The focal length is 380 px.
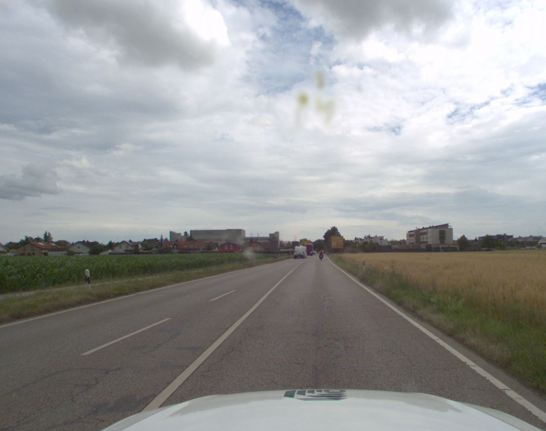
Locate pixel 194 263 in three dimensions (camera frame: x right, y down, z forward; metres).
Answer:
(-8.26, 5.18, 41.50)

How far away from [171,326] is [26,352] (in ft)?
7.90

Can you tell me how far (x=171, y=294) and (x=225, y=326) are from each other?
7195 mm

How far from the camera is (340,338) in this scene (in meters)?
6.34

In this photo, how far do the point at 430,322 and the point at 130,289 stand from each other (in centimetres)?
1205

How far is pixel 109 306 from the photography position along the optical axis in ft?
39.1

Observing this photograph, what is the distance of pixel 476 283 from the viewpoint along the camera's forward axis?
9349mm

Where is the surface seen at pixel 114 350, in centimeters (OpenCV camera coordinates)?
(-243, 209, 598)

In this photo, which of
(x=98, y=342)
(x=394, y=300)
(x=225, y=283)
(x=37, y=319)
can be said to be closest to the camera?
(x=98, y=342)

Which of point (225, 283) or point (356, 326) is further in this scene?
point (225, 283)

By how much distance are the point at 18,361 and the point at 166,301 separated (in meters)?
6.49

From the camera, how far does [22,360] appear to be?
5875 mm

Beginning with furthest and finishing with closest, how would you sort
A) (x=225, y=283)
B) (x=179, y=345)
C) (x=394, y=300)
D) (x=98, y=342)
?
1. (x=225, y=283)
2. (x=394, y=300)
3. (x=98, y=342)
4. (x=179, y=345)

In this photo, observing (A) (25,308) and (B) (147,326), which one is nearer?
(B) (147,326)

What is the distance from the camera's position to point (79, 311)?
11.1 metres

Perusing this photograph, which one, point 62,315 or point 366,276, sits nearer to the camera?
point 62,315

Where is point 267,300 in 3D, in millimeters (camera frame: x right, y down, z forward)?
(-121, 2599, 11562)

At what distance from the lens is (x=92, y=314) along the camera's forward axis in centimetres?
1029

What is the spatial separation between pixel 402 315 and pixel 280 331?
316 cm

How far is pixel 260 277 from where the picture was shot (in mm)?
22251

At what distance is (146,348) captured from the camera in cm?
611

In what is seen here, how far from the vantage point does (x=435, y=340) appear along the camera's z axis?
5.94 m

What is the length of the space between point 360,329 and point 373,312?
2088 millimetres
